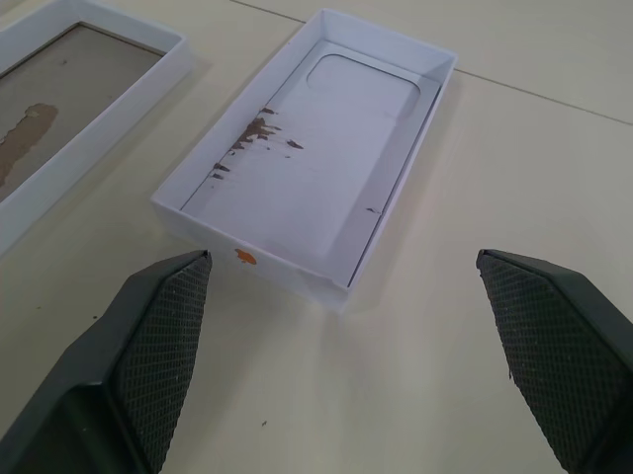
Tell me how far into the scene pixel (548, 338) sits, measured from the camera. Answer in centimetres. Roughly is fine. Just the number. 7
Tell me how far into the scene pixel (302, 134) sits, measured from the camera. Answer in centimetres. Roughly is fine. Just the number. 23
Tell me how far into the scene pixel (577, 432) sits, measured from the camera. Answer in centimetres. Roughly is fine. Just the number. 7
